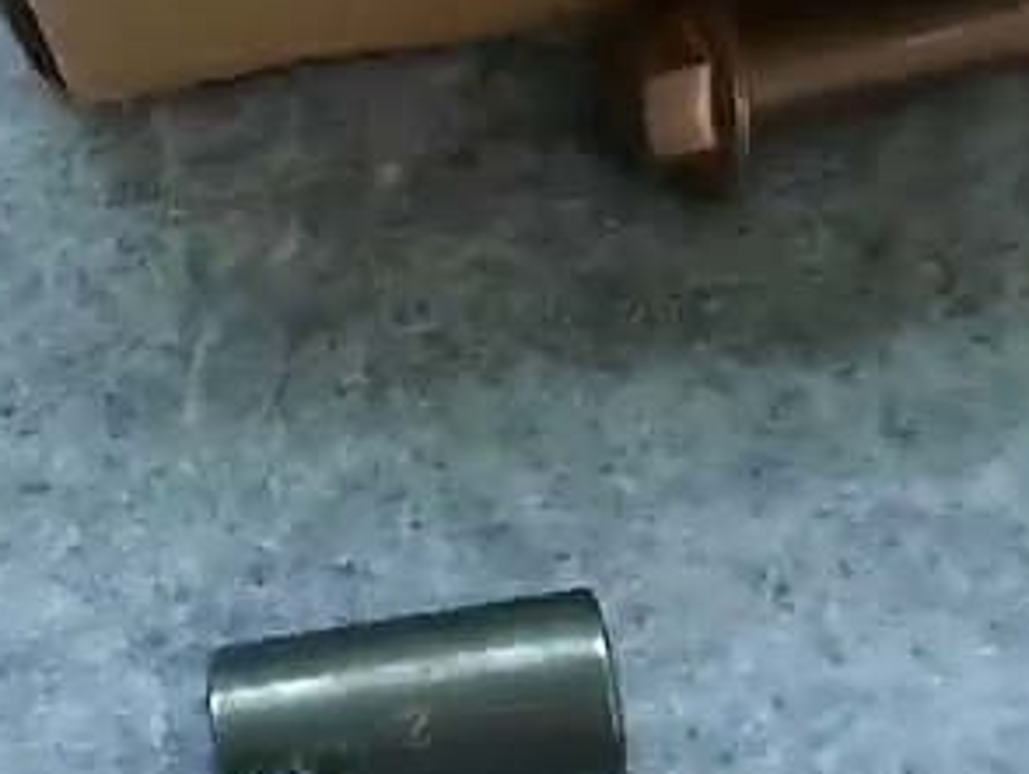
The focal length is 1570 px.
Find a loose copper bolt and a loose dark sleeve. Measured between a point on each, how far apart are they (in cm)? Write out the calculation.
Loose copper bolt: at (974, 15), depth ≈ 14.9 cm
Loose dark sleeve: at (418, 709), depth ≈ 13.1 cm
Offset across the image ≈ 8.3 cm
Depth offset = 14.9 - 13.1 = 1.8 cm
Distance = sqrt(offset across the image^2 + depth offset^2) = sqrt(8.3^2 + 1.8^2) = 8.5 cm
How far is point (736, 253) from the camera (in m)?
0.15
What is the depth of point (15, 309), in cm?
15.9
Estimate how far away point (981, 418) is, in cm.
14.7
